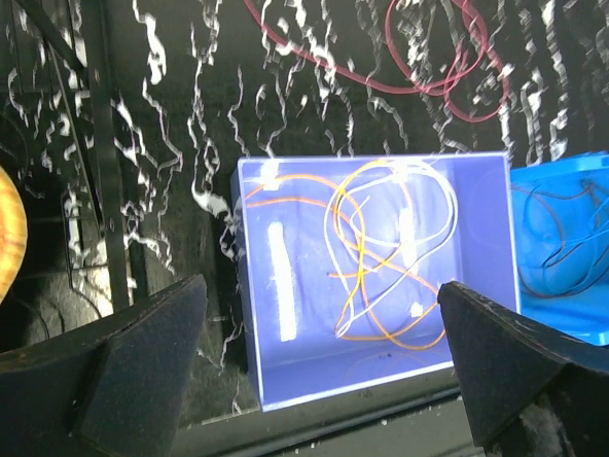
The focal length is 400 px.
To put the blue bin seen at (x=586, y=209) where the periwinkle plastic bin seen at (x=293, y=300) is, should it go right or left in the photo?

left

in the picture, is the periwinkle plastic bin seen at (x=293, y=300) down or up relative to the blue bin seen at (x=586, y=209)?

down

